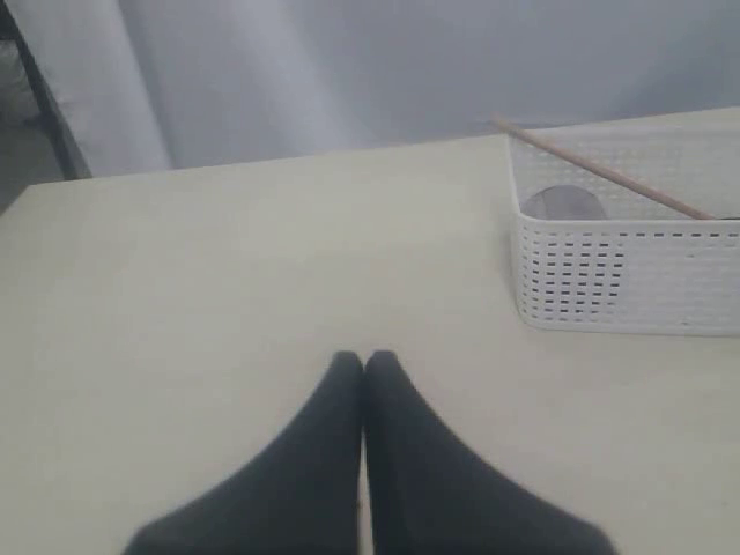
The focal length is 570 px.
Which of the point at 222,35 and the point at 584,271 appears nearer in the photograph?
the point at 584,271

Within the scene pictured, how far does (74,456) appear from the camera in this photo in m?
0.34

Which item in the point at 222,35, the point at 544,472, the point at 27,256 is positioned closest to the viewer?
the point at 544,472

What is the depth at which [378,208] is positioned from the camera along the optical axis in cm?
55.9

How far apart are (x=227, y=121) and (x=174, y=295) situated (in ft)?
1.46

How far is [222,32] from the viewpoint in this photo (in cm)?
77.8

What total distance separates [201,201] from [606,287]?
40.9 centimetres

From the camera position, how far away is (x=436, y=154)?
657mm

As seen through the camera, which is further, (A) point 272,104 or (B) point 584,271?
(A) point 272,104

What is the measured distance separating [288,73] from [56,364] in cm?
55.3

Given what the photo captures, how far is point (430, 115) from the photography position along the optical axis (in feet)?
3.03

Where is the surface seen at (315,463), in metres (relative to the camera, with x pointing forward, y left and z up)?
(0.073, 0.007, -0.027)

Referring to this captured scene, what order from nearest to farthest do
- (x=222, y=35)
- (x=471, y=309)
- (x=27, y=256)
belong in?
(x=471, y=309), (x=27, y=256), (x=222, y=35)

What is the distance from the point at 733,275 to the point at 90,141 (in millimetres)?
767

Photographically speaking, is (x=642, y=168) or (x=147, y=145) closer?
(x=642, y=168)

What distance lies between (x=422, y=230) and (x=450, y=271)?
68mm

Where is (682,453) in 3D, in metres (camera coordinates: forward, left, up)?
(0.308, -0.168, -0.108)

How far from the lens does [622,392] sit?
0.34 metres

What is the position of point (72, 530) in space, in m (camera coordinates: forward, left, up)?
(0.299, 0.154, -0.145)

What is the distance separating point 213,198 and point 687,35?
2.528 feet

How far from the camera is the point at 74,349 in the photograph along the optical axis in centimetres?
41.8

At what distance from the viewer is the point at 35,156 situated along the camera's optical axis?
86.3 cm

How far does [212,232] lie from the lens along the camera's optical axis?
54.3 cm
